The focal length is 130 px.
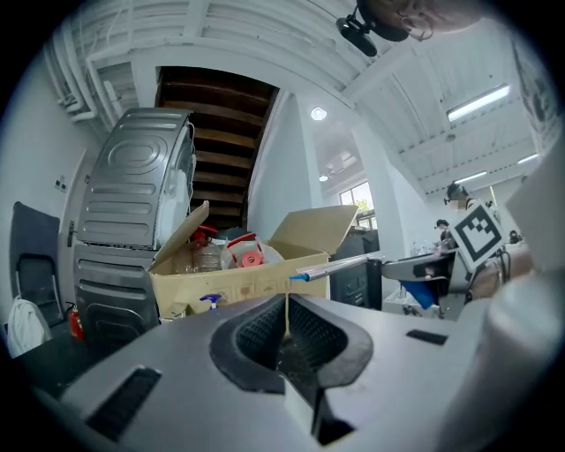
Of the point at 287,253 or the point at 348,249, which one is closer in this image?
the point at 287,253

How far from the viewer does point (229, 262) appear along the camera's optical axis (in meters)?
0.402

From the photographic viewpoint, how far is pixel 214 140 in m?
1.254

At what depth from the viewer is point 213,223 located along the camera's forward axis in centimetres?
205.6

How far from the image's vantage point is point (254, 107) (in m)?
1.174

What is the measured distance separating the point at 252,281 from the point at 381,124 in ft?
8.600

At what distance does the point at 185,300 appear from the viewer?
0.820ft

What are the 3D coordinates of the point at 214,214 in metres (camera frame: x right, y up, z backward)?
(-1.058, 0.165, -1.919)

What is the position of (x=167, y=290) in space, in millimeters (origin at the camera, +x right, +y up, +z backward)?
(-274, -152, -236)

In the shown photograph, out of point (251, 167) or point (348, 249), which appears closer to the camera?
point (348, 249)

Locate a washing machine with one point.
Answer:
(132, 204)

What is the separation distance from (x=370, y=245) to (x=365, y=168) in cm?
85.2

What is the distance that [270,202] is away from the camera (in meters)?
1.400

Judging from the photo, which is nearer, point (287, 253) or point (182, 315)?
point (182, 315)

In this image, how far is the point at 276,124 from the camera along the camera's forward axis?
54.28 inches

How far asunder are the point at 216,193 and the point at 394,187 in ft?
7.070

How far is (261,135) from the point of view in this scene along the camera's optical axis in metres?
1.400

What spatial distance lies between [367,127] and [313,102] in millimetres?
675
